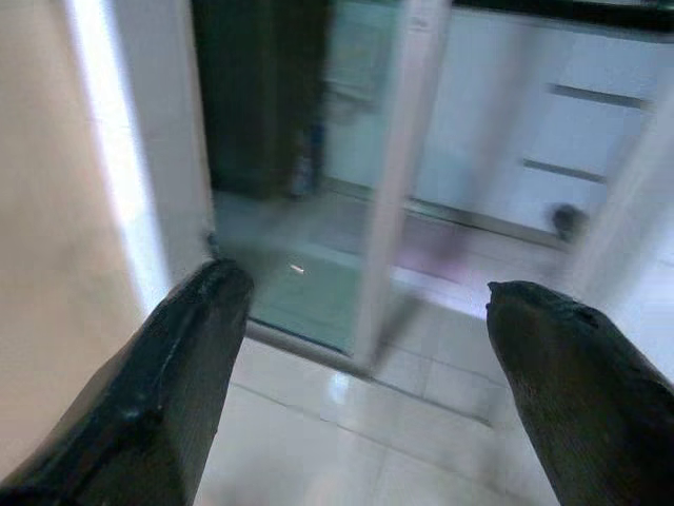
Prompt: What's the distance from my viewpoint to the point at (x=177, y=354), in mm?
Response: 65 mm

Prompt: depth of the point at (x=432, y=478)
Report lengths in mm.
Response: 836 mm

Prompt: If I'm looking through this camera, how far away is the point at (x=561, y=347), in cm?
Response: 7.6 cm

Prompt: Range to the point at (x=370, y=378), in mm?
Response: 980 mm

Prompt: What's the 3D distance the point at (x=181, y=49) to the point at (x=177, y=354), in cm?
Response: 73.4 cm

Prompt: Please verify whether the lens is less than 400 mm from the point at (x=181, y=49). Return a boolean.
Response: false

